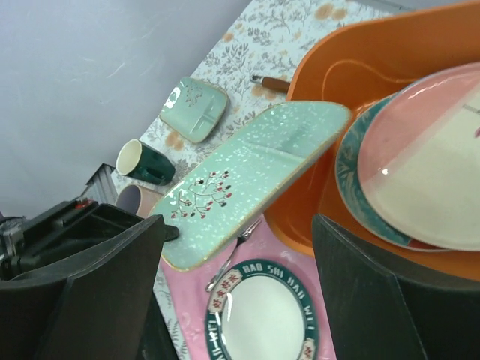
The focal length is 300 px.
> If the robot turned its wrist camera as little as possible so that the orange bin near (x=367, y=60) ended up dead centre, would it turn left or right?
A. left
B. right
B
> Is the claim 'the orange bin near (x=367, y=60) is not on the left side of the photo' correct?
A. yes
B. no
A
